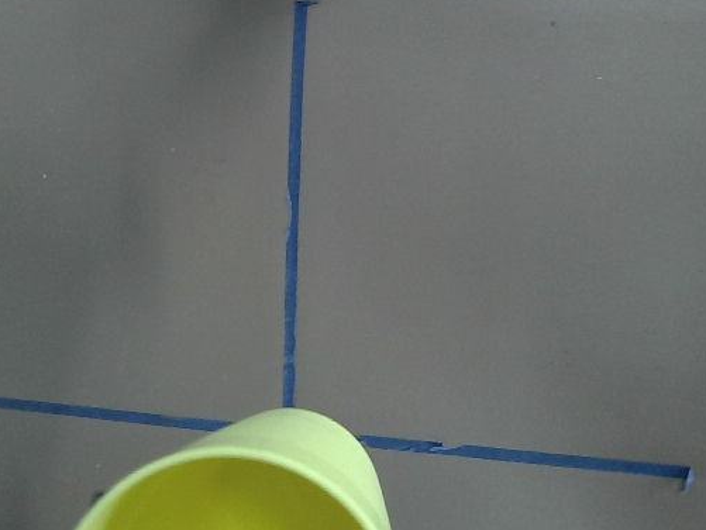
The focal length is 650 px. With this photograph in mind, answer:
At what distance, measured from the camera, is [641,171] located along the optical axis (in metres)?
0.474

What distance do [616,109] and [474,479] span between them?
29.9 centimetres

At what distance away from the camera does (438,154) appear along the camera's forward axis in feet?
1.615

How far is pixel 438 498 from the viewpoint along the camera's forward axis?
1.722 ft

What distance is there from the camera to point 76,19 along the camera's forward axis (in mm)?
517

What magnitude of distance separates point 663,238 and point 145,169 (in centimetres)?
40.1

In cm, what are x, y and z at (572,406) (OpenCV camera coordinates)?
(16.5, 10.6, 50.2)

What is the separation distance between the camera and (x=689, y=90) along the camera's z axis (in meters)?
0.463

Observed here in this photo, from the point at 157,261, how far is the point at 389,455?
24.6cm

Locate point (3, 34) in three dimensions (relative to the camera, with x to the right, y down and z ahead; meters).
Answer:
(-0.292, -0.192, 0.527)

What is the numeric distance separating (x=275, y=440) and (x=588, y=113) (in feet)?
1.214

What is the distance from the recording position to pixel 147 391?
54.9 centimetres

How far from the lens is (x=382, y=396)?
0.522 meters

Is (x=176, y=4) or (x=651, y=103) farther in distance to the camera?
(x=176, y=4)

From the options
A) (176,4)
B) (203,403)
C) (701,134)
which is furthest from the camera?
(203,403)

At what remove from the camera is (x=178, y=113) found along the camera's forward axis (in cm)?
51.6

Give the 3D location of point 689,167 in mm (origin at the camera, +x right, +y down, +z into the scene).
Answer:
(240, -70, 470)

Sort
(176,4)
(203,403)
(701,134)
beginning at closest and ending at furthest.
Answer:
1. (701,134)
2. (176,4)
3. (203,403)

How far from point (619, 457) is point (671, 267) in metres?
0.148

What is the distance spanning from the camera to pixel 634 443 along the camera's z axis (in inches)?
19.64

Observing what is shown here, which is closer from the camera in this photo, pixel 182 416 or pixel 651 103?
pixel 651 103

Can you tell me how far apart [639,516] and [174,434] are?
37.1 centimetres

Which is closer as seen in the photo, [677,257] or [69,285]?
[677,257]
